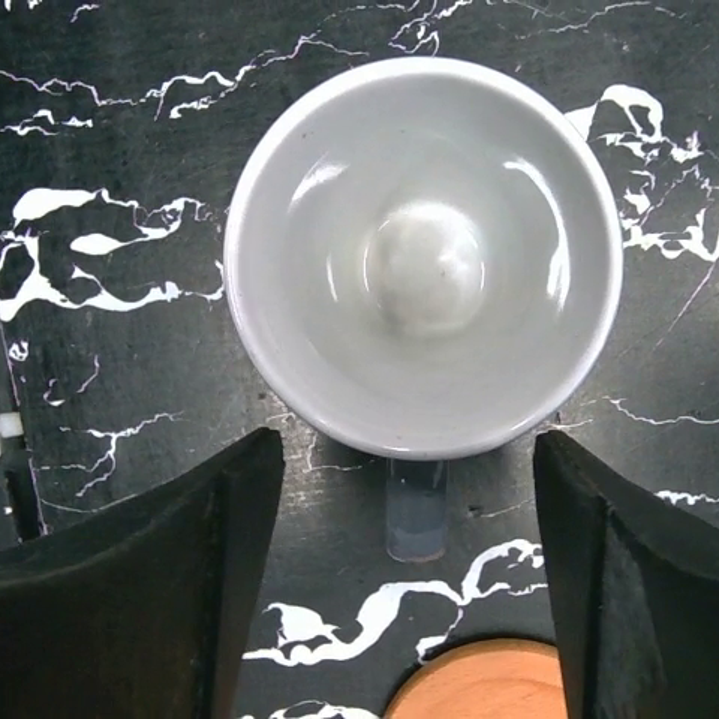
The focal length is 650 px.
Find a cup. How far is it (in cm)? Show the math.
Pixel: (396, 168)
Edge pixels: (295, 413), (549, 104)
Span in pixels = √((549 - 295)² + (413 - 104)²) = 400 px
True span ≈ 6.8 cm
Depth = focal length × true span / span in pixels = 650 × 6.8 / 400 = 11.1 cm
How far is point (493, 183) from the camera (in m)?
0.118
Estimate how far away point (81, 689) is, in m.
0.066
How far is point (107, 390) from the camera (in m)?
0.207
